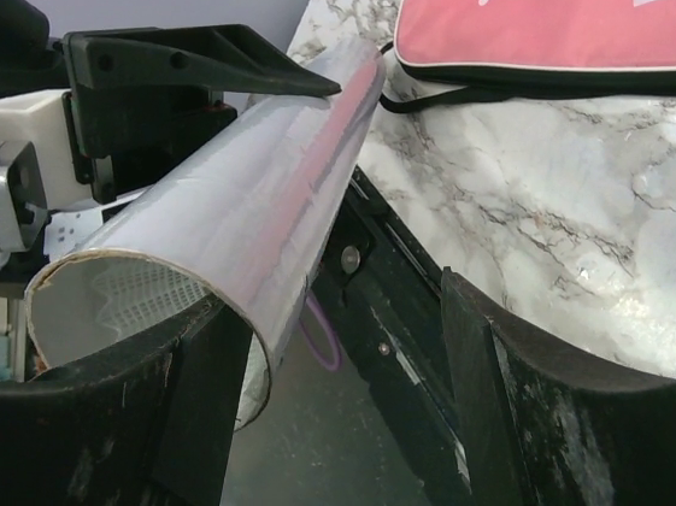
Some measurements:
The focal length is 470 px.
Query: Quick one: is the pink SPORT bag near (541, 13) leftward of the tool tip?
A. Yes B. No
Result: B. No
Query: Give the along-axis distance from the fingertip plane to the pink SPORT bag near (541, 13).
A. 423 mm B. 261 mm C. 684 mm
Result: B. 261 mm
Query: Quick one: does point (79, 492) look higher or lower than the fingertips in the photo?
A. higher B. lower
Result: B. lower
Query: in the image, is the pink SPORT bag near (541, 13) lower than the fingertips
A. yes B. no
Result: B. no
